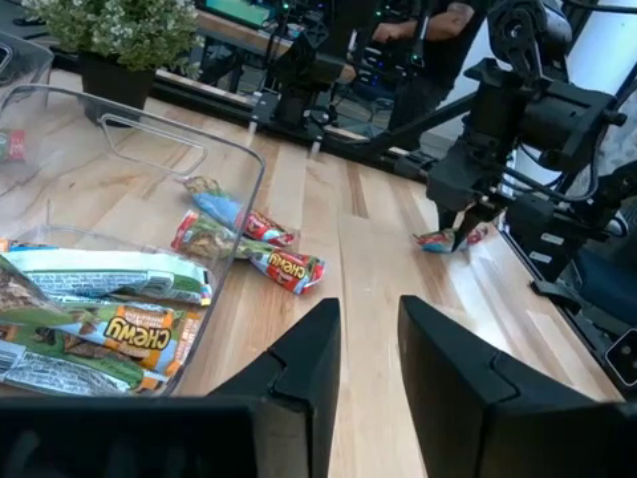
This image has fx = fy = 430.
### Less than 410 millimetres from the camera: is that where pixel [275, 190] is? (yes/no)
No

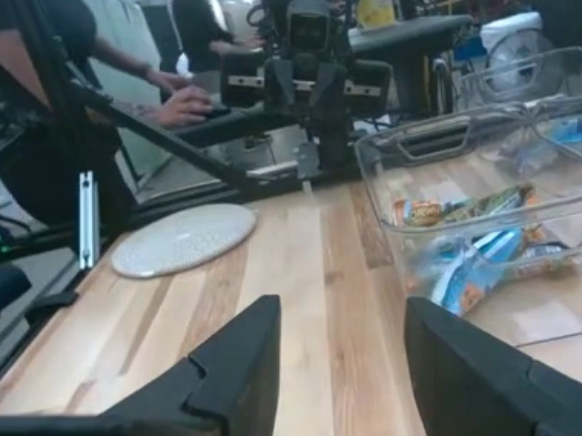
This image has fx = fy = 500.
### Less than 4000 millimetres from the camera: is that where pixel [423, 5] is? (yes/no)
Yes

